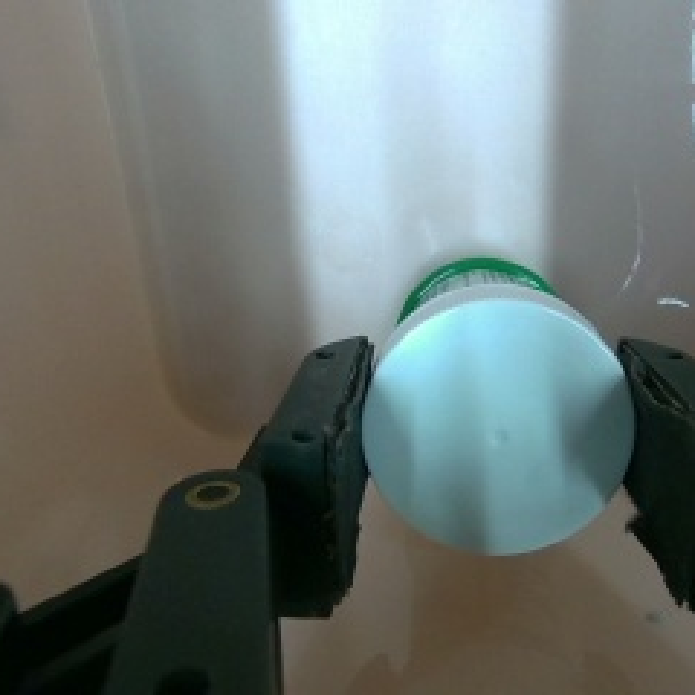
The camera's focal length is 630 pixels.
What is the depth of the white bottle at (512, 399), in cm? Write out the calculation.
Physical span ~ 3.7 cm
Endpoints: (420, 532), (574, 310)
Span in the image = sqrt((574 - 420)**2 + (532 - 310)**2) = 270 px
Depth = focal length * physical span / span in the image = 630 * 3.7 / 270 = 8.6 cm
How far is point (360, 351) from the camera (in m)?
0.099
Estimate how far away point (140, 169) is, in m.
0.133
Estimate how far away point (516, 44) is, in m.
0.127
